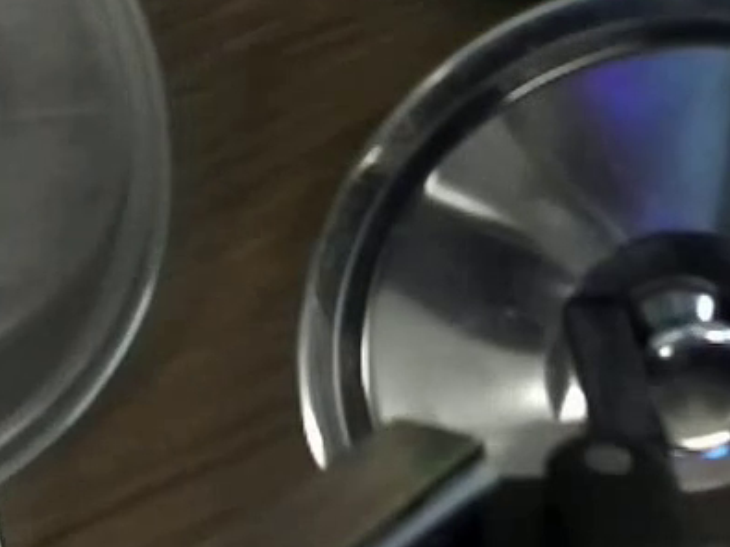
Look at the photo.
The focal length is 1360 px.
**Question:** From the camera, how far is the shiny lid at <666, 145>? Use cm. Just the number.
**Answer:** 16.3

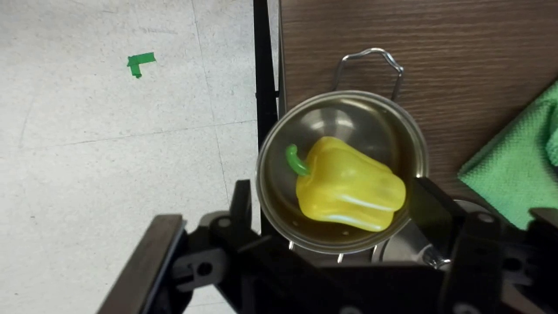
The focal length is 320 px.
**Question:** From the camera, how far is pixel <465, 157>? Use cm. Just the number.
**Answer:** 21.4

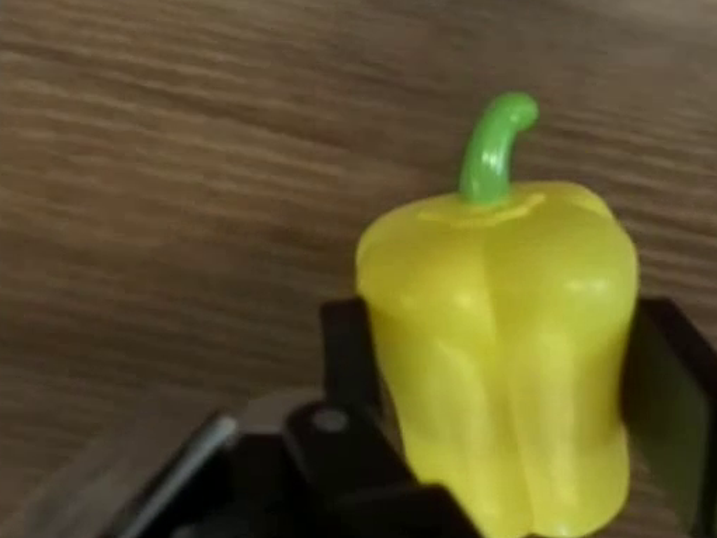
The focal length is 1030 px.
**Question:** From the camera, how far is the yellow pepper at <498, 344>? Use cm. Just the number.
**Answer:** 15.9

